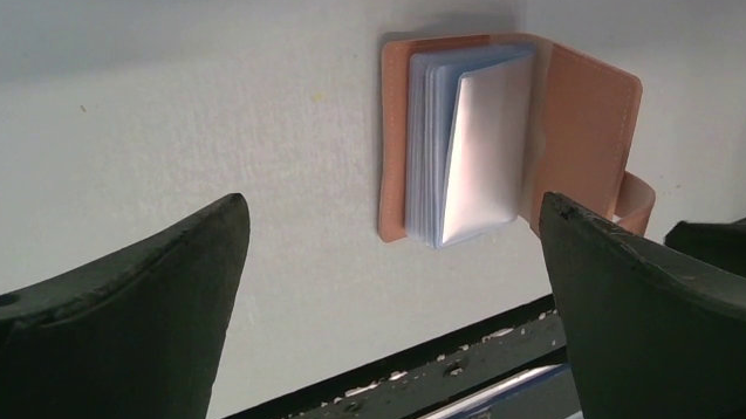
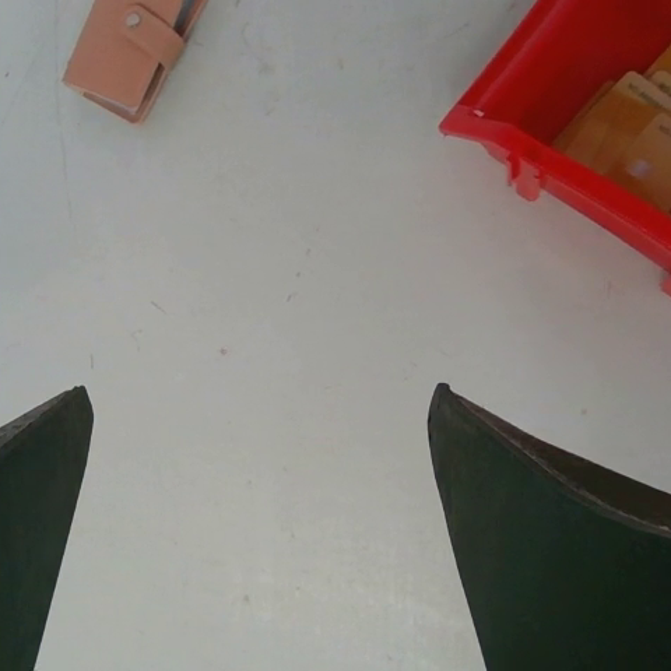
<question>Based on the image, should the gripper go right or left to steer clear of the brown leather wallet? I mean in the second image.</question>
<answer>right</answer>
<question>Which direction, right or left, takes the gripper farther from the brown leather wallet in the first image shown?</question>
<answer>left</answer>
